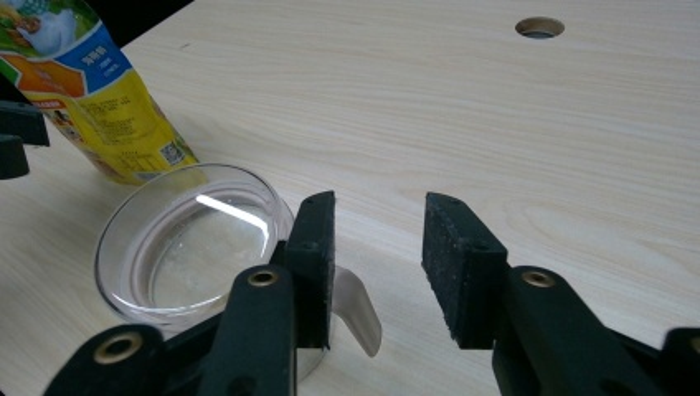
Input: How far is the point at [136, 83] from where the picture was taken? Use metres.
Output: Somewhere near 0.246 metres.
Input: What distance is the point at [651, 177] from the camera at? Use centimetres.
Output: Its depth is about 25.5 centimetres.
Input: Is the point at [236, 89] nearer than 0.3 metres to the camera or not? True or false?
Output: false
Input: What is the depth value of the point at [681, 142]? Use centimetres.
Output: Looks like 27.0 centimetres.
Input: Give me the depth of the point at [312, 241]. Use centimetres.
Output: Close to 7.6 centimetres.
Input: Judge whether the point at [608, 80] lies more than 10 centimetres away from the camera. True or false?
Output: true
